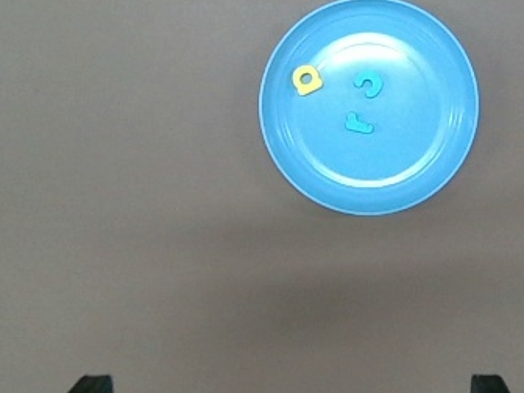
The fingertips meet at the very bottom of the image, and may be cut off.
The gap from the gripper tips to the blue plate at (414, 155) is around 42 cm.
